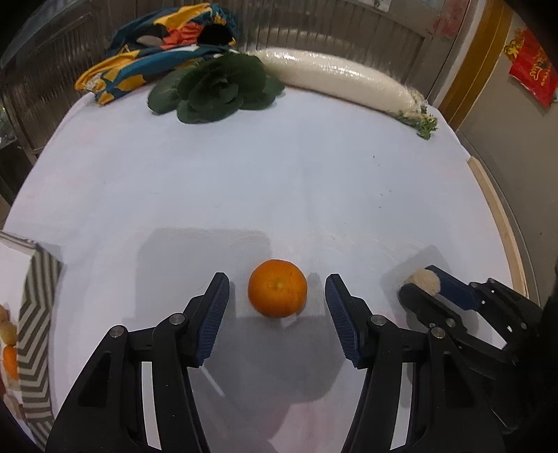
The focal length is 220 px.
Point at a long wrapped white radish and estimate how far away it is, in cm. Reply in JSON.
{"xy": [338, 78], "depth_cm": 25.3}
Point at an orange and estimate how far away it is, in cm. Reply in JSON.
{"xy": [277, 293], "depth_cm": 10.6}
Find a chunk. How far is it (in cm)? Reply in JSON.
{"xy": [426, 281], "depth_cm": 12.7}
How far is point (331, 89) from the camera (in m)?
0.27
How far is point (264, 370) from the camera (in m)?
0.11
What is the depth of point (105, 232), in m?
0.13
